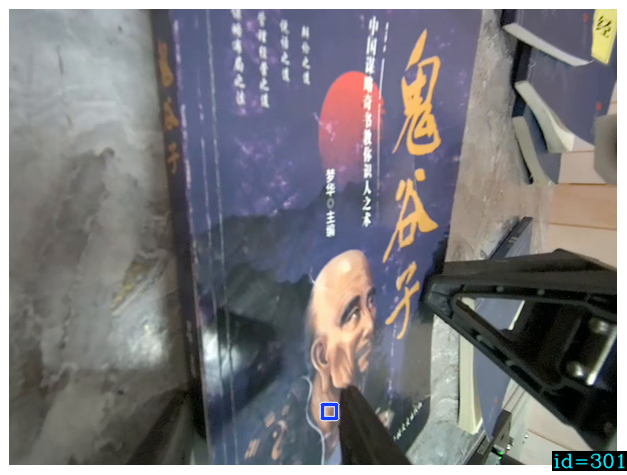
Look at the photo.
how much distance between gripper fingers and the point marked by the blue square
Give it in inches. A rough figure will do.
approx. 2 inches

